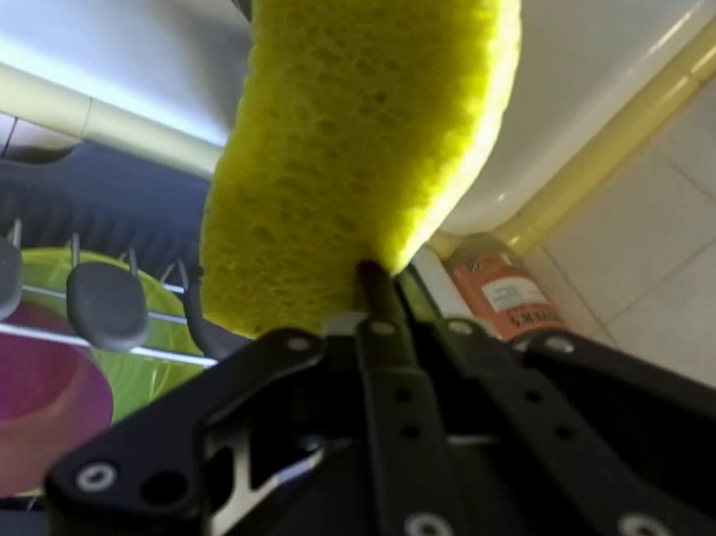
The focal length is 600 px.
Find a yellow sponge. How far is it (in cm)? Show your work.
Location: (385, 61)
Edge pixels: (236, 123), (483, 163)
Span in pixels = sqrt((483 - 236)^2 + (163 - 123)^2) = 250 px
Actual span ≈ 6.3 cm
Distance from the camera = focal length * actual span / span in pixels = 600 * 6.3 / 250 = 15.1 cm
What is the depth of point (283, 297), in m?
0.171
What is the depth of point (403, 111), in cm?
14.0
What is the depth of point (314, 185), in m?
0.155
